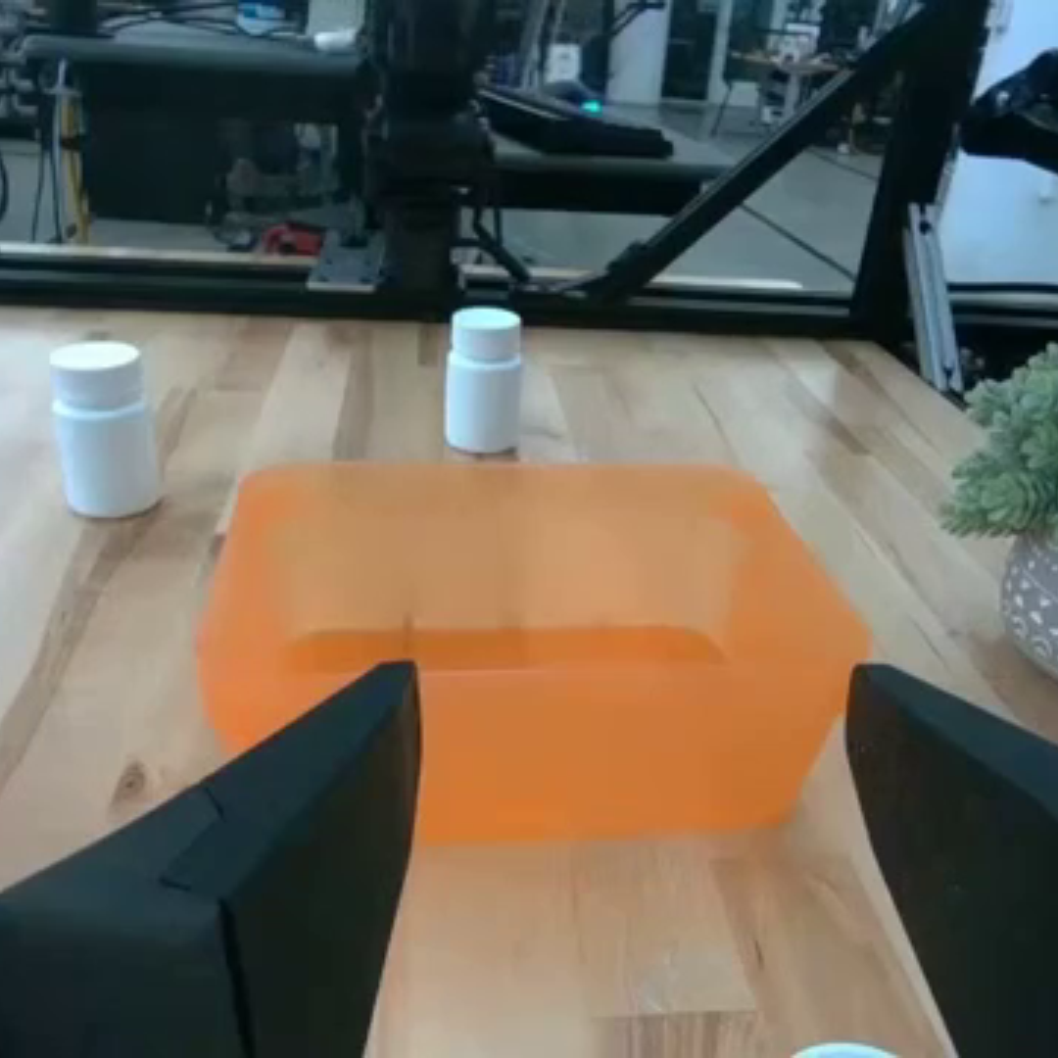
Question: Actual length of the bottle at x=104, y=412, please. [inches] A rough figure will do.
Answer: It measures roughly 3 inches.

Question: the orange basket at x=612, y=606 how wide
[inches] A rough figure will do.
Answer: Probably around 7 inches.

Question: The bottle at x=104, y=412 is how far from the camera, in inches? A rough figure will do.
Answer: Its depth is about 16 inches.

